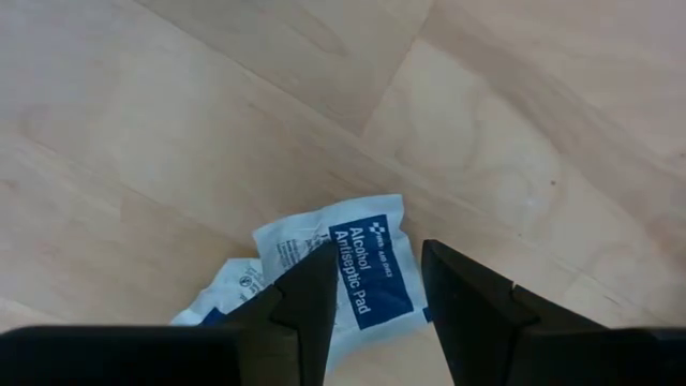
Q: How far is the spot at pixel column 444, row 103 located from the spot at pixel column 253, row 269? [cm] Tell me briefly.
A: Looks like 7.7 centimetres.
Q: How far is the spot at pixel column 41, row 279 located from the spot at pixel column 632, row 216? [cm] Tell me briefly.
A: Looks like 19.1 centimetres.
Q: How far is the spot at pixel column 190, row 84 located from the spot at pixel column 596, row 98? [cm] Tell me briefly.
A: Looks like 12.3 centimetres.
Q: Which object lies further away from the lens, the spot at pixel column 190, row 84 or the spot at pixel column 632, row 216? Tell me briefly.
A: The spot at pixel column 632, row 216 is deeper.
